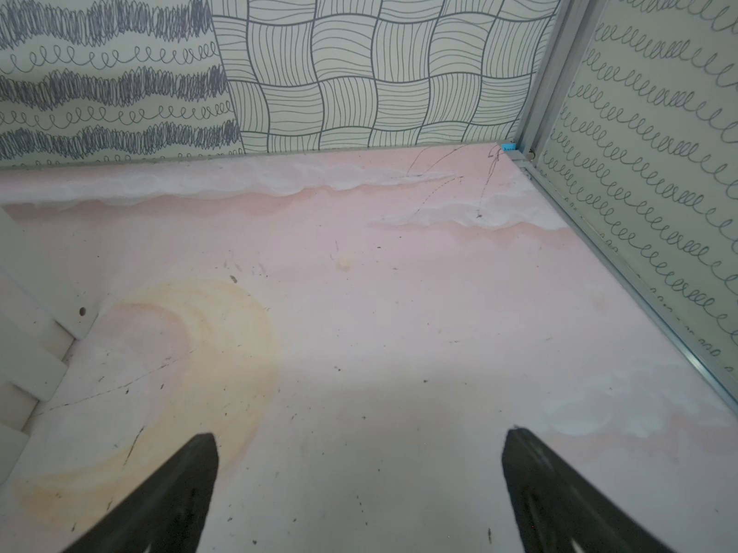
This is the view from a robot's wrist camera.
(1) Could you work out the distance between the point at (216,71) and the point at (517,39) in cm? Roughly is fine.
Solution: 35 centimeters
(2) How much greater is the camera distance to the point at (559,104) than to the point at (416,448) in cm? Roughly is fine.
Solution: 23 centimeters
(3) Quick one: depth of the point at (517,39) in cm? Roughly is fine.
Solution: 37 centimeters
